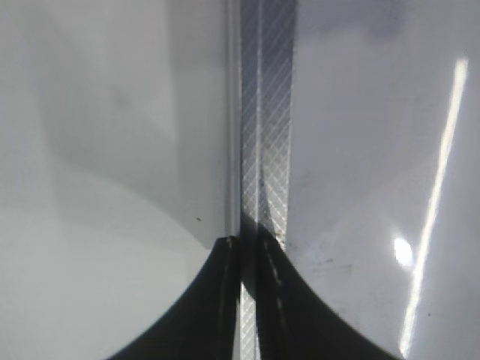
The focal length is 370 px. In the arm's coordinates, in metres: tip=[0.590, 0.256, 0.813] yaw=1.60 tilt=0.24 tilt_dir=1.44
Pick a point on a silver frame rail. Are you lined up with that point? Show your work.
Silver frame rail: at (266, 112)
Spot straight below the gripper: (237, 247)
Error right in the image ~ 0.009 m
Error up in the image ~ 0.050 m
Image right, in the arm's axes = (cos(yaw), sin(yaw)) = (cos(1.60), sin(1.60)) = (-0.029, 1.000)
Image up, in the arm's axes = (-sin(yaw), cos(yaw)) = (-1.000, -0.029)
Move = error right * image right + error up * image up = 0.009 * (-0.029, 1.000) + 0.050 * (-1.000, -0.029) = (-0.050, 0.008) m
Goal = tip + move = (0.590, 0.256) + (-0.050, 0.008) = (0.540, 0.264) m
Distance to move = sqrt((-0.050)**2 + 0.008**2) = 0.051 m
Lined up (within 0.02 m)? 0.051 >= 0.02, so no
